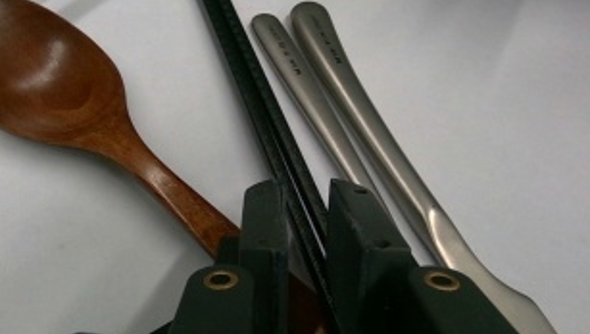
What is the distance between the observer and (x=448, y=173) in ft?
0.48

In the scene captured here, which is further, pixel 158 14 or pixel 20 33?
pixel 158 14

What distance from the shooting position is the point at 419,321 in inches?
2.49

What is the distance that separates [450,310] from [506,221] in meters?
0.09

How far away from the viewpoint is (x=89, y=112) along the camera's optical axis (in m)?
0.12

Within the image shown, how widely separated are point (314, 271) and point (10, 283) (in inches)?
3.08

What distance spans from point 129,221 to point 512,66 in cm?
16.9

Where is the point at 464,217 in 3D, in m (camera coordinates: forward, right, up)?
(0.138, 0.055, -0.017)

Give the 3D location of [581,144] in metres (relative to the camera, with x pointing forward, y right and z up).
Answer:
(0.168, 0.110, 0.008)

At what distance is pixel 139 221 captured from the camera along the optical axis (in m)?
0.12

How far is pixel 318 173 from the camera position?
137mm

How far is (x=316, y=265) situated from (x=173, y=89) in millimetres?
86

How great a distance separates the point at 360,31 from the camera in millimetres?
183

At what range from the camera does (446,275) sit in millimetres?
72

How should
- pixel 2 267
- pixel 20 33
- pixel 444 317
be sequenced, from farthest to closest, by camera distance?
1. pixel 20 33
2. pixel 2 267
3. pixel 444 317

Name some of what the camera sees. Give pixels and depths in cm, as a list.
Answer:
- black chopsticks (266, 112): 14.3 cm

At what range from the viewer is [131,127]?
12.1cm

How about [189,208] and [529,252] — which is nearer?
[189,208]
